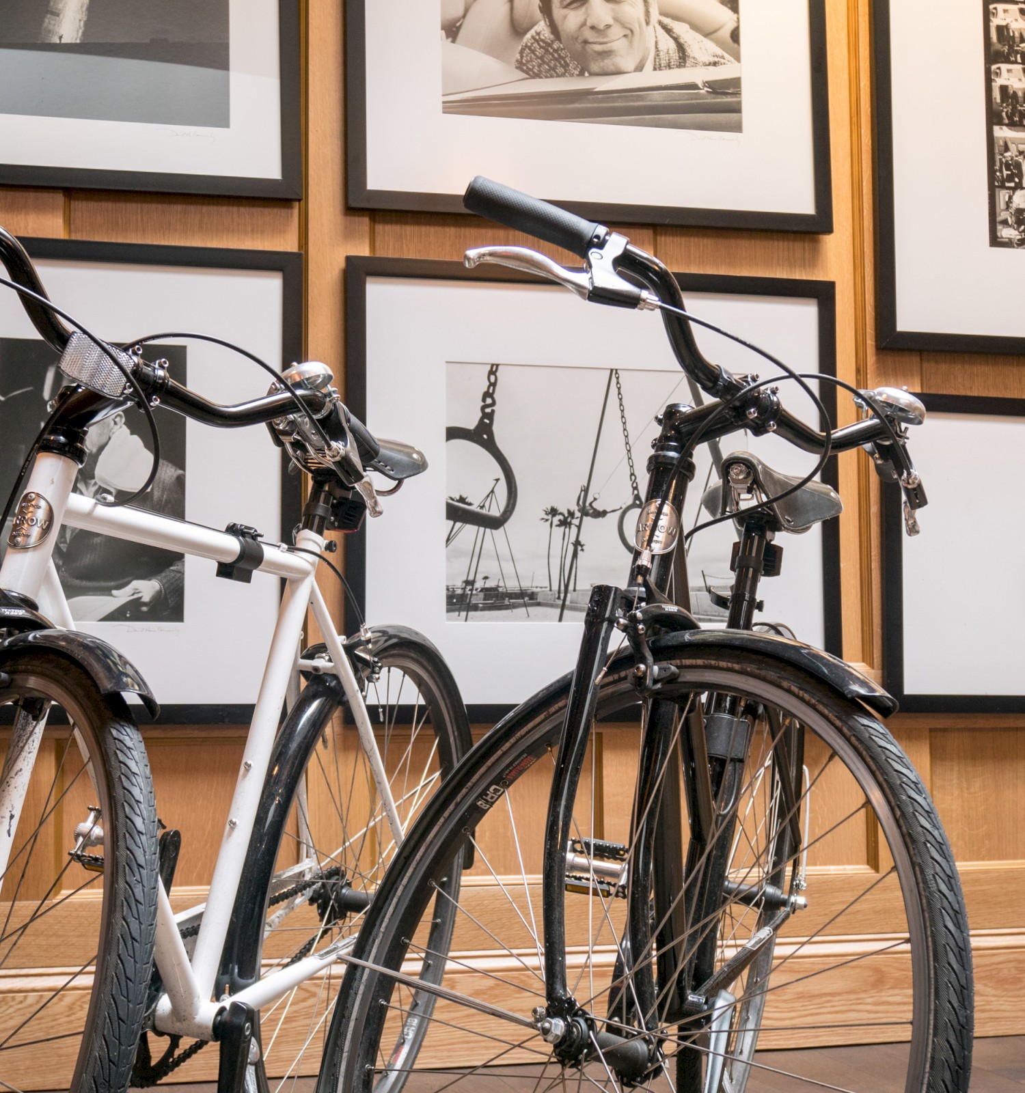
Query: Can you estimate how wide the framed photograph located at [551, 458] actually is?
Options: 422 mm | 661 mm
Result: 661 mm
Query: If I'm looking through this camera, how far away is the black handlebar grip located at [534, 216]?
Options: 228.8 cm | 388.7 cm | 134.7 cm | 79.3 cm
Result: 134.7 cm
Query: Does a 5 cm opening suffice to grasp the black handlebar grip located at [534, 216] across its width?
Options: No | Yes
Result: Yes
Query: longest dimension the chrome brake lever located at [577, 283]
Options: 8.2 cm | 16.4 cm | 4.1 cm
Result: 16.4 cm
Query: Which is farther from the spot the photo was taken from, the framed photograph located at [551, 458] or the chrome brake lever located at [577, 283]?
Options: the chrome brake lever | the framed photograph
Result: the framed photograph
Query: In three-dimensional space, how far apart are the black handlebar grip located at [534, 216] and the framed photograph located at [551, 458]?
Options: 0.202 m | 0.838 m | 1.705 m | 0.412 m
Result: 0.838 m
